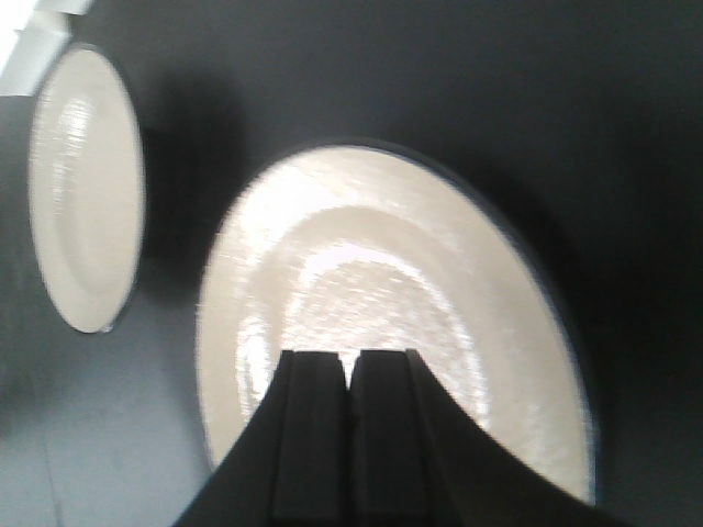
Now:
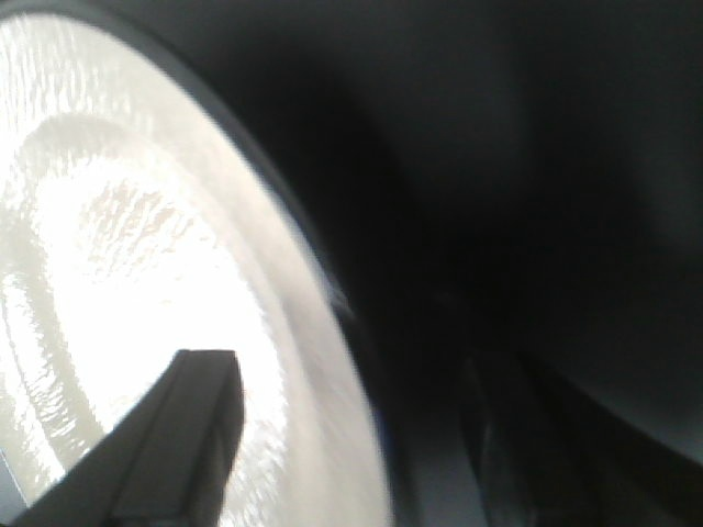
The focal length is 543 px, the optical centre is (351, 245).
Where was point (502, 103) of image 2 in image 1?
[633, 197]
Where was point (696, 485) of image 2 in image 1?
on the gripper
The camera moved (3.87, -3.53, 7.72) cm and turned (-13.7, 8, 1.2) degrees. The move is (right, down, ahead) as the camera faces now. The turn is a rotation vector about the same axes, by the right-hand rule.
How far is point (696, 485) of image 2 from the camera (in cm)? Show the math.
Match in image 1: it moves with the camera, so can't triangulate
Depth ≈ 6.4 cm
